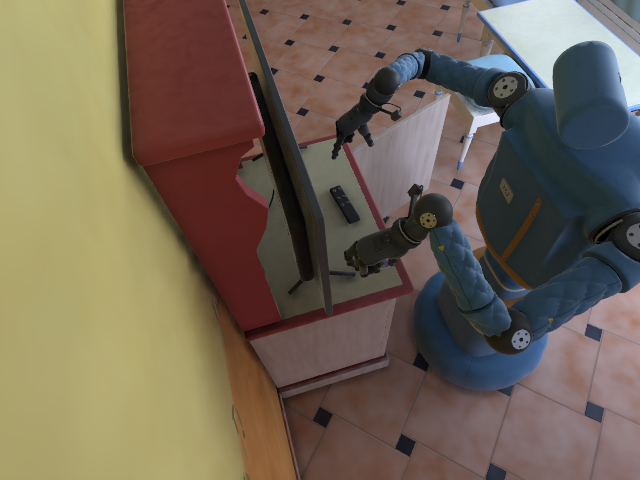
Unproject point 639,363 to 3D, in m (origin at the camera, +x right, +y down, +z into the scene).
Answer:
(1.412, 0.546, 1.880)

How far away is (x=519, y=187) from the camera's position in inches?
42.68

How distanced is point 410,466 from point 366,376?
0.393 metres

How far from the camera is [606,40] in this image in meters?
2.336

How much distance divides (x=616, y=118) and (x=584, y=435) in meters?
1.509

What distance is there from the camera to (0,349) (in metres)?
0.253

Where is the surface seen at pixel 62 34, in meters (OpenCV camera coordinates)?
(-0.298, -0.237, 0.491)

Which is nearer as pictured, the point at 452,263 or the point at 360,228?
the point at 452,263

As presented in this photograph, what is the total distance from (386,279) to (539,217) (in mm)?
450

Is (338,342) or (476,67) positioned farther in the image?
(338,342)

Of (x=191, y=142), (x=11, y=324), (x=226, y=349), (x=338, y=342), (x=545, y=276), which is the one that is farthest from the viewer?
(x=338, y=342)

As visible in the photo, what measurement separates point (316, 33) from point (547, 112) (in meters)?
2.776

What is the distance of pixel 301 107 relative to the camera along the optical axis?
2.913 m

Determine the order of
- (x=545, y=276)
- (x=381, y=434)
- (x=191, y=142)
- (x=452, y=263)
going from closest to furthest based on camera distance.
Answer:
(x=191, y=142)
(x=452, y=263)
(x=545, y=276)
(x=381, y=434)

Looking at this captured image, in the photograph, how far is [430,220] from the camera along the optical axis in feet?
2.489

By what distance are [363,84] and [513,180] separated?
212.7 cm

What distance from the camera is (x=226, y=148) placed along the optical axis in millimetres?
648

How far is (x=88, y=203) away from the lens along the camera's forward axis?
1.424 ft

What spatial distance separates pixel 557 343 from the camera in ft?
6.394

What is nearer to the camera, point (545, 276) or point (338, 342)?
point (545, 276)

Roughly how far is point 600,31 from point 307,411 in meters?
2.568

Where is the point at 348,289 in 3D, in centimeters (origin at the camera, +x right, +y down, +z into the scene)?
(8.5, 14.8, 127.4)

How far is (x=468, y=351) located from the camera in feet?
5.672
